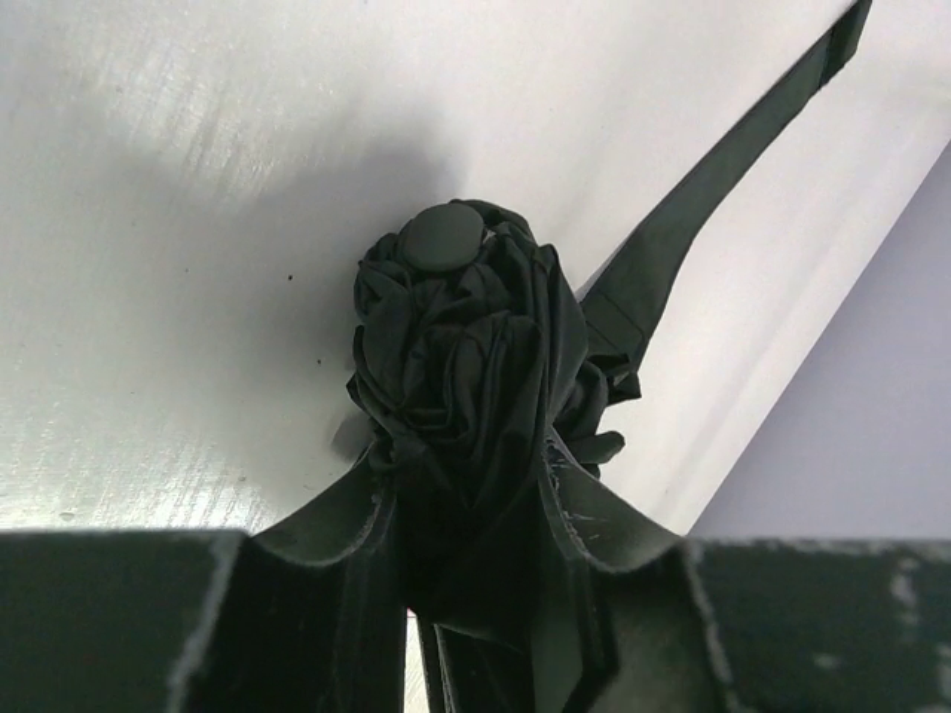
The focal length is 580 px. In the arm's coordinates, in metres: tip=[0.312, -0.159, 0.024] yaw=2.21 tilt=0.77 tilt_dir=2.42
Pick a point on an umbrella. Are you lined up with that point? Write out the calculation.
Umbrella: pixel (468, 357)
Going straight down, the gripper lands at: (417, 385)
Gap right in the picture ≈ -0.014 m (measured parallel to the ground, though from here the point appears right of the landing spot)
Gap up in the picture ≈ 0.044 m
Picture right, in the arm's axes = (cos(yaw), sin(yaw)) = (cos(2.21), sin(2.21)) = (-0.597, 0.803)
Picture up, in the arm's axes = (-sin(yaw), cos(yaw)) = (-0.803, -0.597)
Move = gap right × picture right + gap up × picture up = -0.014 × (-0.597, 0.803) + 0.044 × (-0.803, -0.597) = (-0.027, -0.038) m
Goal = tip + move = (0.312, -0.159) + (-0.027, -0.038) = (0.285, -0.197) m
Length of the move = √((-0.027)² + (-0.038)²) = 0.047 m
Lined up (within 0.02 m)? 0.047 ≥ 0.02, so no
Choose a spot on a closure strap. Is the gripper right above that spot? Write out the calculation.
Closure strap: pixel (713, 178)
Going straight down, the gripper lands at: (417, 385)
Gap right in the picture ≈ 0.151 m
Gap up in the picture ≈ 0.012 m
Picture right, in the arm's axes = (cos(yaw), sin(yaw)) = (cos(2.21), sin(2.21)) = (-0.597, 0.803)
Picture up, in the arm's axes = (-sin(yaw), cos(yaw)) = (-0.803, -0.597)
Move = gap right × picture right + gap up × picture up = 0.151 × (-0.597, 0.803) + 0.012 × (-0.803, -0.597) = (-0.100, 0.114) m
Goal = tip + move = (0.312, -0.159) + (-0.100, 0.114) = (0.212, -0.045) m
Length of the move = √((-0.100)² + 0.114²) = 0.152 m
Lined up (within 0.02 m)? 0.152 ≥ 0.02, so no
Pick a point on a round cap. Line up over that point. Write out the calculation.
Round cap: pixel (446, 239)
Going straight down, the gripper lands at: (417, 385)
Gap right in the picture ≈ -0.002 m
Gap up in the picture ≈ 0.054 m
Picture right, in the arm's axes = (cos(yaw), sin(yaw)) = (cos(2.21), sin(2.21)) = (-0.597, 0.803)
Picture up, in the arm's axes = (-sin(yaw), cos(yaw)) = (-0.803, -0.597)
Move = gap right × picture right + gap up × picture up = -0.002 × (-0.597, 0.803) + 0.054 × (-0.803, -0.597) = (-0.042, -0.034) m
Goal = tip + move = (0.312, -0.159) + (-0.042, -0.034) = (0.270, -0.193) m
Length of the move = √((-0.042)² + (-0.034)²) = 0.054 m
Lined up before moving (within 0.02 m)? 0.054 ≥ 0.02, so no
